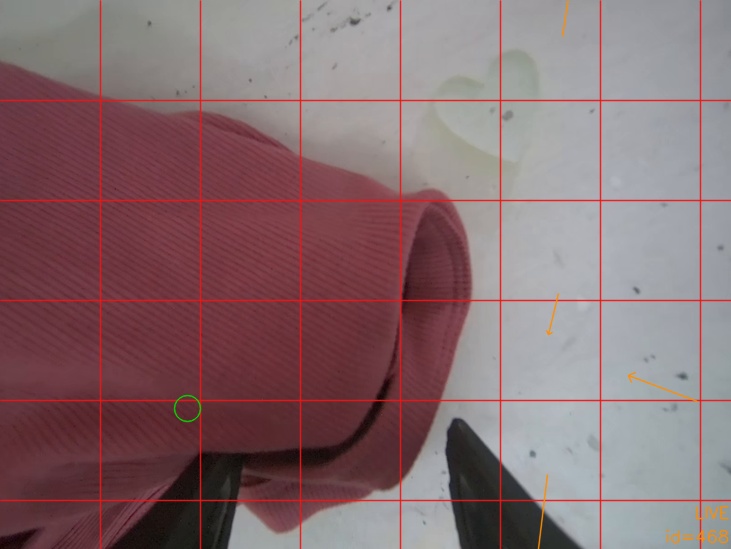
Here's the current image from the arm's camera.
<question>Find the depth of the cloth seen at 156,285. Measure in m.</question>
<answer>0.072 m.</answer>
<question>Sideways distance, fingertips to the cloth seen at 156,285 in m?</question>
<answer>0.044 m to the left.</answer>
